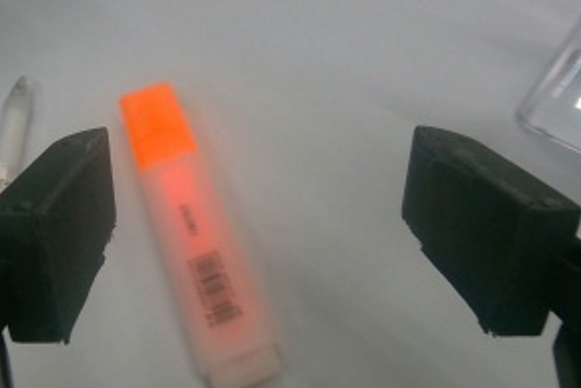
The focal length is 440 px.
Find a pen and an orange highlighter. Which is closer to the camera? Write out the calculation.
Pen: pixel (5, 163), depth: about 19.0 cm
Orange highlighter: pixel (230, 334), depth: about 13.0 cm
Comparison: 13.0 < 19.0
Answer: orange highlighter
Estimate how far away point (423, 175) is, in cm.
9.4
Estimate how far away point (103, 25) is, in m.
0.238
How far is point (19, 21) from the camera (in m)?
0.248
